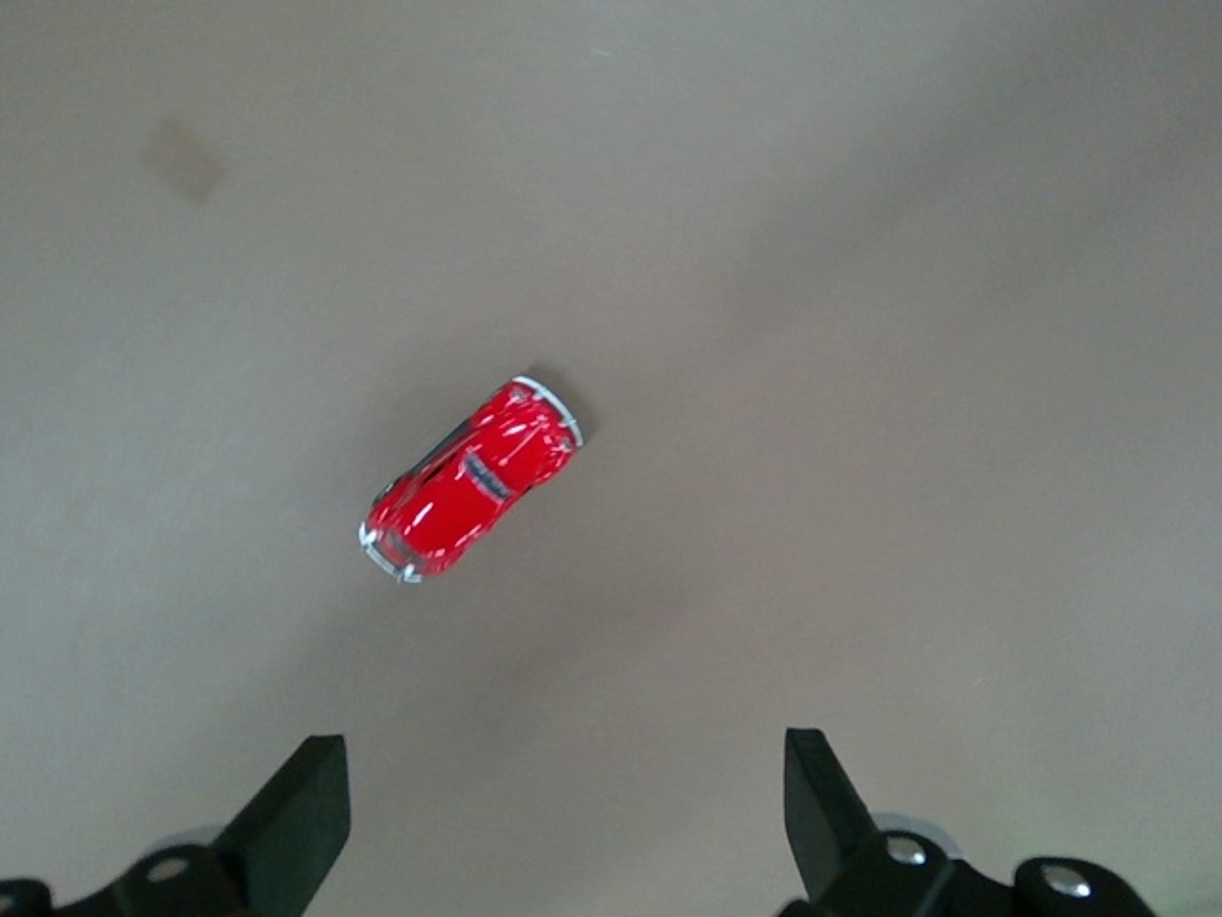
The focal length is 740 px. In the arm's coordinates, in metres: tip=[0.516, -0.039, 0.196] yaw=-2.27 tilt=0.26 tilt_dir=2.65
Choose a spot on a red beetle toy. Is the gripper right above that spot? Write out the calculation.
Red beetle toy: at (472, 480)
Spot straight below the gripper: (571, 460)
Offset right in the picture ≈ -0.043 m
Offset up in the picture ≈ -0.001 m
Picture right, in the arm's axes = (cos(yaw), sin(yaw)) = (cos(-2.27), sin(-2.27)) = (-0.644, -0.765)
Picture up, in the arm's axes = (-sin(yaw), cos(yaw)) = (0.765, -0.644)
Move = offset right × picture right + offset up × picture up = -0.043 × (-0.644, -0.765) + (-0.001) × (0.765, -0.644) = (0.027, 0.034) m
New position = tip + move = (0.516, -0.039) + (0.027, 0.034) = (0.543, -0.005) m
Distance to move = √(0.027² + 0.034²) = 0.043 m
Lined up (within 0.02 m)? 0.043 ≥ 0.02, so no
